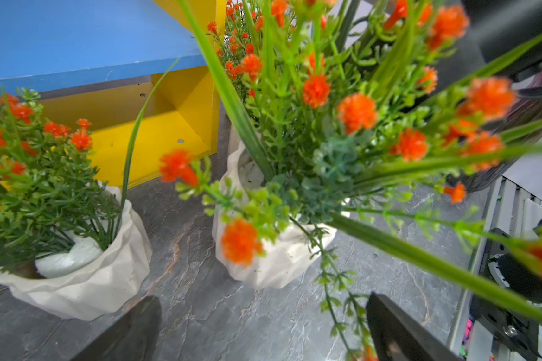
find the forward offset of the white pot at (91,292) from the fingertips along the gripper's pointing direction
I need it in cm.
4.4
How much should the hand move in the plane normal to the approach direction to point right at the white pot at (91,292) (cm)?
12.3 left, then 4.7 down
